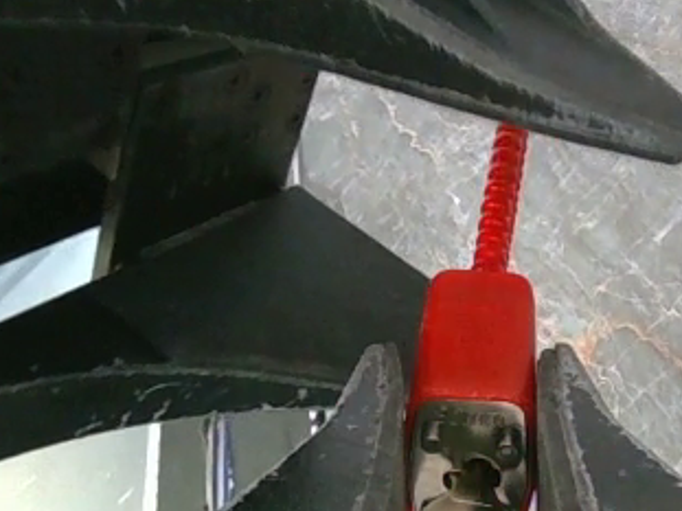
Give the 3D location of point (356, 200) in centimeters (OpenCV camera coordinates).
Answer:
(1.0, -2.9, 50.8)

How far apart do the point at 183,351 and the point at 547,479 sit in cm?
8.1

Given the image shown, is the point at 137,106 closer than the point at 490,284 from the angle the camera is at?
No

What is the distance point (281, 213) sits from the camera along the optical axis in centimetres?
21.5

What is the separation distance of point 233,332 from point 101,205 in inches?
1.34

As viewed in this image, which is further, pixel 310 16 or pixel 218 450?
pixel 218 450

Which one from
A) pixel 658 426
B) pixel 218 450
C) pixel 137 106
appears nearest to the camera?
pixel 137 106

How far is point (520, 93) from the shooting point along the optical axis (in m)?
0.14

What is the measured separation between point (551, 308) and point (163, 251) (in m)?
0.21

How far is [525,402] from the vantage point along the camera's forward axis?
0.13 m

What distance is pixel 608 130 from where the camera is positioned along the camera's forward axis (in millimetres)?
142

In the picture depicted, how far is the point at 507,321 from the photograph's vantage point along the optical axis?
13.8 cm

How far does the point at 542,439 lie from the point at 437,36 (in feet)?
0.19

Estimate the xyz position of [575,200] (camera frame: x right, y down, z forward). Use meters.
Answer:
(0.097, -0.023, 0.381)

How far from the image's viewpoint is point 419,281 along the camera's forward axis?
0.677ft

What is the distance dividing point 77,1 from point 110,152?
5.7 centimetres

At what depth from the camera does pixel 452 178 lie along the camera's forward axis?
45.1cm

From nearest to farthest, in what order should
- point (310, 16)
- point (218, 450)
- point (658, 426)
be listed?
point (310, 16), point (658, 426), point (218, 450)

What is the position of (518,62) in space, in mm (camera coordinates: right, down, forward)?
(27, -29, 141)

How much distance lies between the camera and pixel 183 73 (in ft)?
0.57

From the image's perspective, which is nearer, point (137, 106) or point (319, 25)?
point (319, 25)

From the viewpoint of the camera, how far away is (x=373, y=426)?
10.8 centimetres

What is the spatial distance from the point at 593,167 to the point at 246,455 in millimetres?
218
